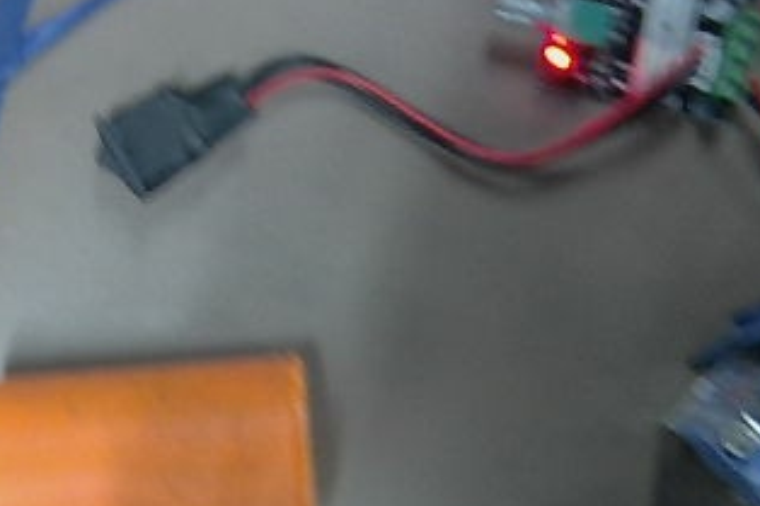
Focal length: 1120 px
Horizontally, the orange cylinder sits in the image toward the left.
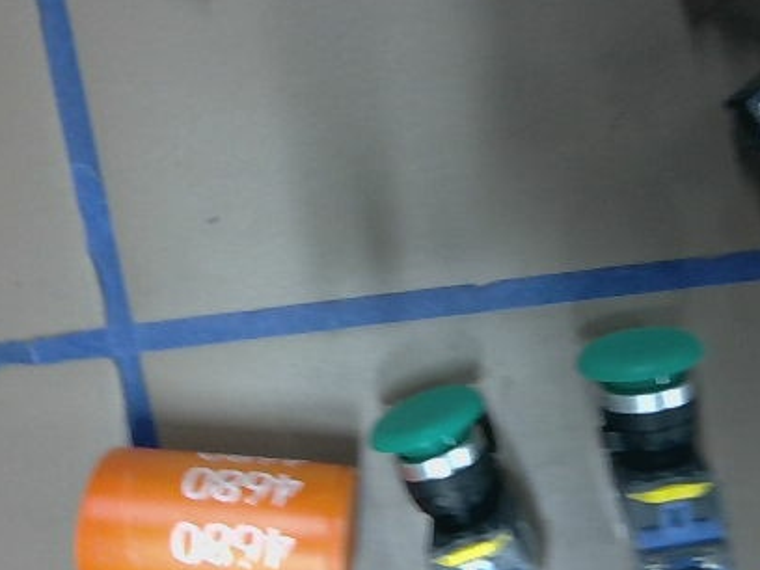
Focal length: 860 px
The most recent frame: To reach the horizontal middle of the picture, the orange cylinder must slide right.
